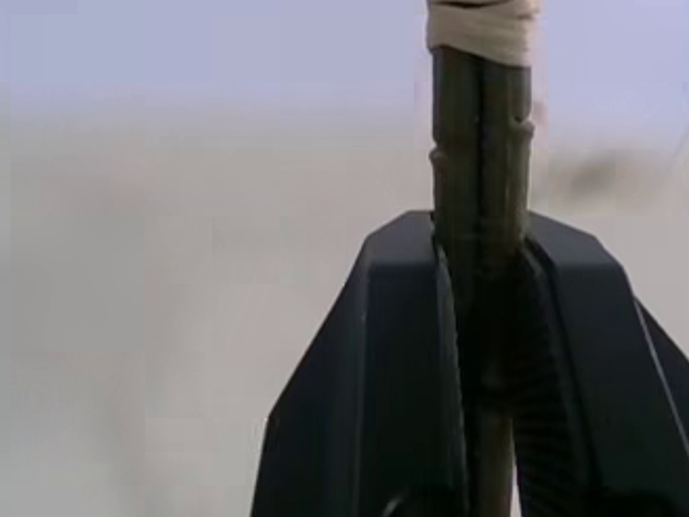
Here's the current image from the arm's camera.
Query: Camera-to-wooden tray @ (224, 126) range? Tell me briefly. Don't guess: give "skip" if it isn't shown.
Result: skip
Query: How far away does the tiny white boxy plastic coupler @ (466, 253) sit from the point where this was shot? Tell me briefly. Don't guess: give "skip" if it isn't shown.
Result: skip
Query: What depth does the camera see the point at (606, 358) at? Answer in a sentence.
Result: The distance from the camera to the point at (606, 358) comes out to 6.7 centimeters.
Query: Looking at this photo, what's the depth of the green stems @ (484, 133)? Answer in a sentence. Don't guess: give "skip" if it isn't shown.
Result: The green stems @ (484, 133) have a depth from the camera of 8.3 centimeters.
